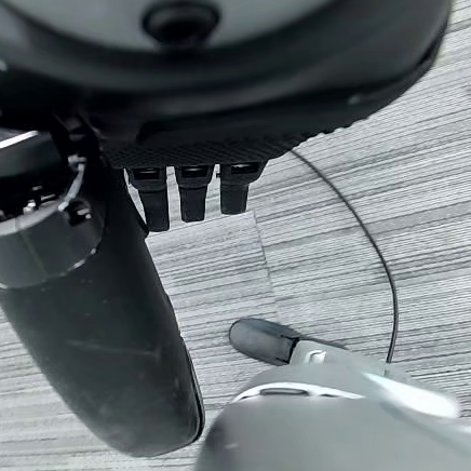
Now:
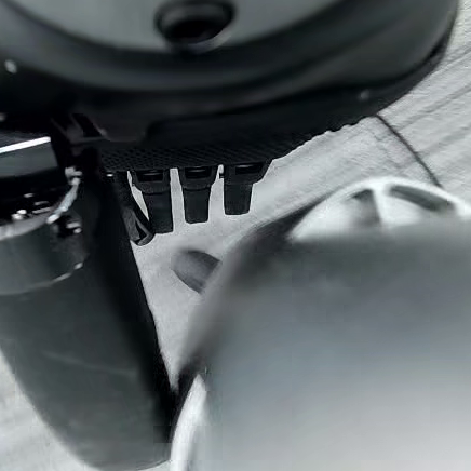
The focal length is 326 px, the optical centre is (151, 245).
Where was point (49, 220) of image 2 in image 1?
moved
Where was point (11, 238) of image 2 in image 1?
moved
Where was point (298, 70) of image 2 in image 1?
on the gripper
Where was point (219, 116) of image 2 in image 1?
on the gripper
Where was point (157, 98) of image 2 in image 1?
on the gripper
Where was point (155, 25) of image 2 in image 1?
on the gripper
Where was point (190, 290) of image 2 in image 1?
hidden
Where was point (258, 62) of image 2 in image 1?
on the gripper
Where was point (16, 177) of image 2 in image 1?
on the gripper
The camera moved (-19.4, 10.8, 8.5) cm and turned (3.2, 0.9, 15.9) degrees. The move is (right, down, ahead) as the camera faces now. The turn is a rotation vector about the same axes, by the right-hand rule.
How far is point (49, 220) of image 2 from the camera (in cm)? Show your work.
Match in image 1: it moved, so can't triangulate
Estimated depth ~ 5.8 cm
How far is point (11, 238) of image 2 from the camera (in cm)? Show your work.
Match in image 1: it moved, so can't triangulate
Estimated depth ~ 5.8 cm
